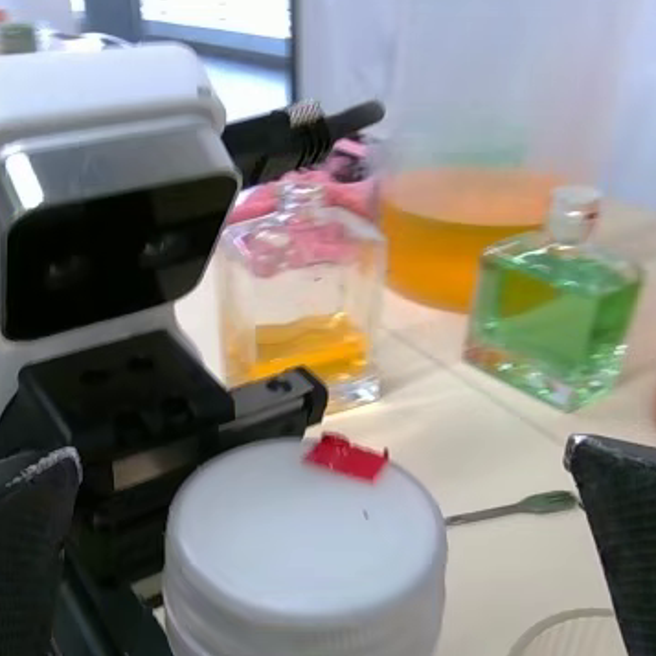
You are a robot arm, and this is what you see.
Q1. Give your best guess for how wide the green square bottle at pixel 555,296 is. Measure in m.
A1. Somewhere near 0.094 m.

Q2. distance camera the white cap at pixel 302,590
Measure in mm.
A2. Its depth is about 87 mm.

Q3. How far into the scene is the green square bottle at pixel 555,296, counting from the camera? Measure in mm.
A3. About 428 mm.

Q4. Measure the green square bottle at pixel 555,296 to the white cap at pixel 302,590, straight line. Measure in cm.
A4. The distance is about 39.4 cm.

